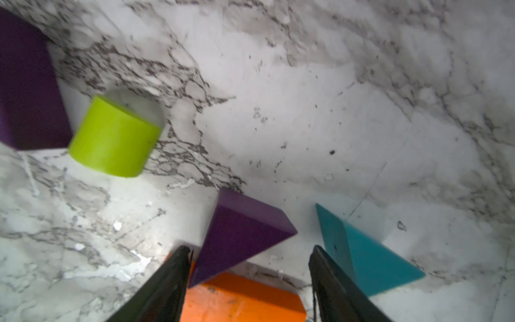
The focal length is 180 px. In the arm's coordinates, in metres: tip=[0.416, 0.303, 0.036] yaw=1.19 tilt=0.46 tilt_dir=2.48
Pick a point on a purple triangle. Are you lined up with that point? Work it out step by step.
Purple triangle: pixel (239, 231)
Spot straight below the gripper: (249, 243)
Gap right in the picture ≈ -0.007 m
Gap up in the picture ≈ 0.019 m
Picture right, in the arm's axes = (cos(yaw), sin(yaw)) = (cos(1.19), sin(1.19)) = (0.372, 0.928)
Picture up, in the arm's axes = (-sin(yaw), cos(yaw)) = (-0.928, 0.372)
Move = gap right × picture right + gap up × picture up = -0.007 × (0.372, 0.928) + 0.019 × (-0.928, 0.372) = (-0.020, 0.001) m
Target = tip + move = (0.416, 0.303) + (-0.020, 0.001) = (0.396, 0.304) m
Distance to move = √((-0.020)² + 0.001²) = 0.02002 m
Lined up (within 0.02 m)? 0.02002 ≥ 0.02, so no
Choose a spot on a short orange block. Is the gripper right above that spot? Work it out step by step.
Short orange block: pixel (245, 298)
Spot straight below the gripper: (249, 243)
Gap right in the picture ≈ -0.003 m
Gap up in the picture ≈ -0.025 m
Picture right, in the arm's axes = (cos(yaw), sin(yaw)) = (cos(1.19), sin(1.19)) = (0.372, 0.928)
Picture up, in the arm's axes = (-sin(yaw), cos(yaw)) = (-0.928, 0.372)
Move = gap right × picture right + gap up × picture up = -0.003 × (0.372, 0.928) + (-0.025) × (-0.928, 0.372) = (0.022, -0.012) m
Target = tip + move = (0.416, 0.303) + (0.022, -0.012) = (0.438, 0.291) m
Distance to move = √(0.022² + (-0.012)²) = 0.025 m
Lined up (within 0.02 m)? 0.025 ≥ 0.02, so no
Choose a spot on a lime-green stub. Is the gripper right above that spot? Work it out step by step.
Lime-green stub: pixel (114, 136)
Spot straight below the gripper: (249, 243)
Gap right in the picture ≈ -0.067 m
Gap up in the picture ≈ 0.060 m
Picture right, in the arm's axes = (cos(yaw), sin(yaw)) = (cos(1.19), sin(1.19)) = (0.372, 0.928)
Picture up, in the arm's axes = (-sin(yaw), cos(yaw)) = (-0.928, 0.372)
Move = gap right × picture right + gap up × picture up = -0.067 × (0.372, 0.928) + 0.060 × (-0.928, 0.372) = (-0.081, -0.040) m
Target = tip + move = (0.416, 0.303) + (-0.081, -0.040) = (0.335, 0.263) m
Distance to move = √((-0.081)² + (-0.040)²) = 0.090 m
Lined up (within 0.02 m)? 0.090 ≥ 0.02, so no
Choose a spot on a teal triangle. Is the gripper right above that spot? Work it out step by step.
Teal triangle: pixel (362, 256)
Spot straight below the gripper: (249, 243)
Gap right in the picture ≈ 0.054 m
Gap up in the picture ≈ 0.005 m (measured in the arm's xy plane; from this camera angle, the point appears below the landing spot)
Picture right, in the arm's axes = (cos(yaw), sin(yaw)) = (cos(1.19), sin(1.19)) = (0.372, 0.928)
Picture up, in the arm's axes = (-sin(yaw), cos(yaw)) = (-0.928, 0.372)
Move = gap right × picture right + gap up × picture up = 0.054 × (0.372, 0.928) + 0.005 × (-0.928, 0.372) = (0.015, 0.052) m
Target = tip + move = (0.416, 0.303) + (0.015, 0.052) = (0.431, 0.355) m
Distance to move = √(0.015² + 0.052²) = 0.054 m
Lined up (within 0.02 m)? 0.054 ≥ 0.02, so no
